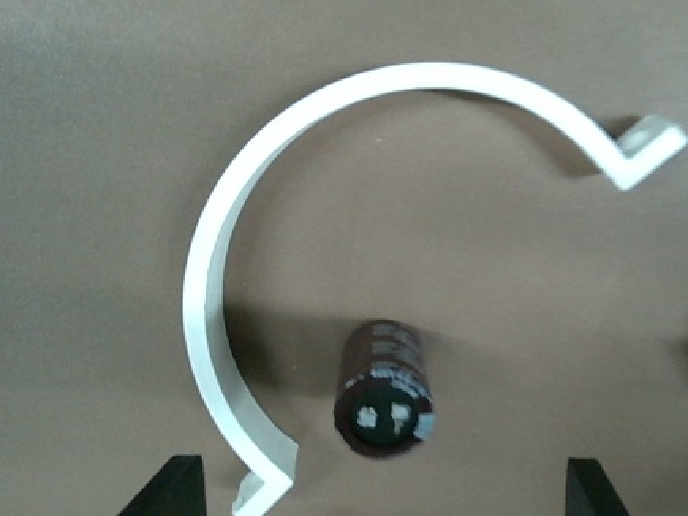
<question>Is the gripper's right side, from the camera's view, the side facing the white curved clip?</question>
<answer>Yes</answer>
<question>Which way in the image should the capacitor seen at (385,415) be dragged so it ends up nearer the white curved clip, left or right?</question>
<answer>Right</answer>
